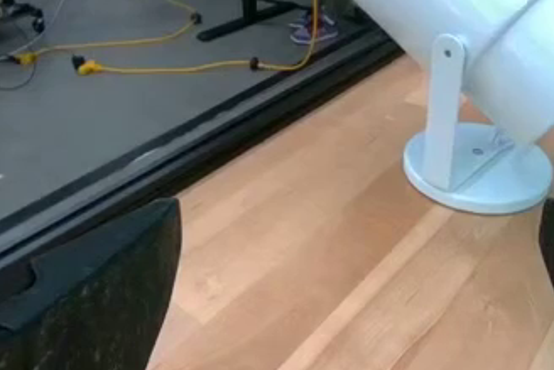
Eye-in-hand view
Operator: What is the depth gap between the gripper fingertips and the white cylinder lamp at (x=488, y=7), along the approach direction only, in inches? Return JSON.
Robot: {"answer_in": 8.1}
